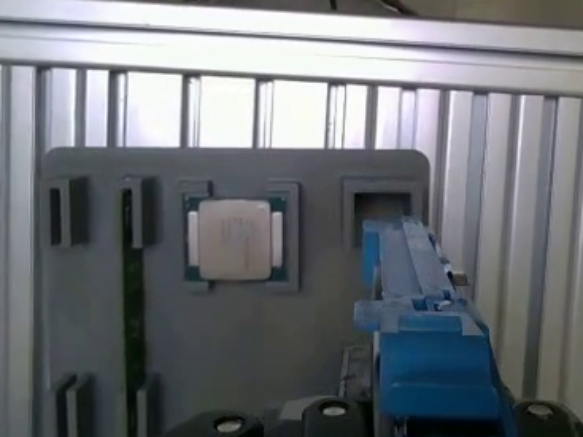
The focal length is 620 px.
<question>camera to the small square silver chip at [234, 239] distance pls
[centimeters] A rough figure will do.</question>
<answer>33 cm.</answer>
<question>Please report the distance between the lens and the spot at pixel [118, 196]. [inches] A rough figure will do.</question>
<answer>13 in.</answer>
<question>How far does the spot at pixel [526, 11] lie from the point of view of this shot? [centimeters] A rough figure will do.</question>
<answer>111 cm.</answer>
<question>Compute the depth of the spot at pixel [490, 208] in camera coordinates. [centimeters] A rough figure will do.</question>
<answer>34 cm.</answer>
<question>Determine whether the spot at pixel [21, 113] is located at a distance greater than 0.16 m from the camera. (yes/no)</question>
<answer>Yes.</answer>
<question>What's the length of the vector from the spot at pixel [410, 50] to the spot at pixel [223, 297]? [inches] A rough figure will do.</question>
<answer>7 in.</answer>
